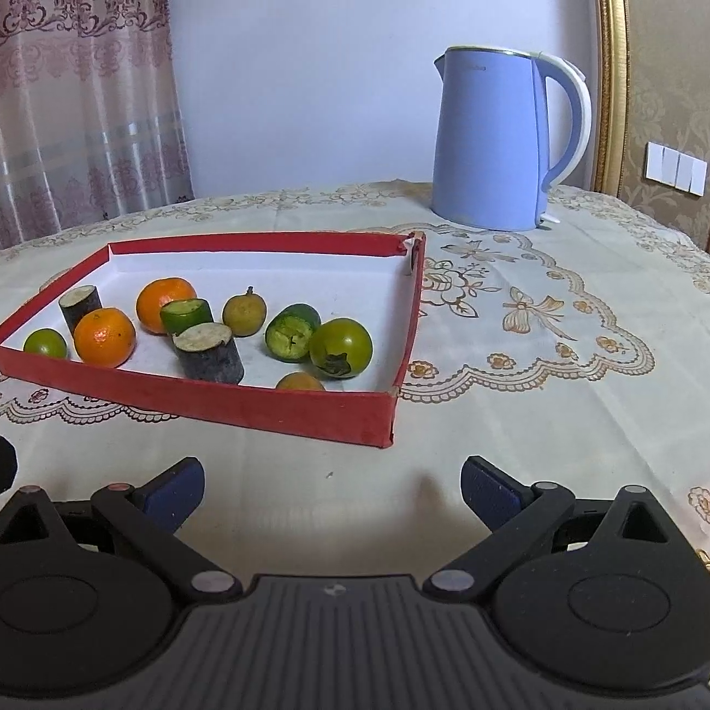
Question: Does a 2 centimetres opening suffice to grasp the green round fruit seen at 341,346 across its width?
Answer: no

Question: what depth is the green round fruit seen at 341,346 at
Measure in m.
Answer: 0.215 metres

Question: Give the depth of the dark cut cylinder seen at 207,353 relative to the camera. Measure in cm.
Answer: 21.2 centimetres

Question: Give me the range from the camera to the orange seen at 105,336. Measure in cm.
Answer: 23.4 centimetres

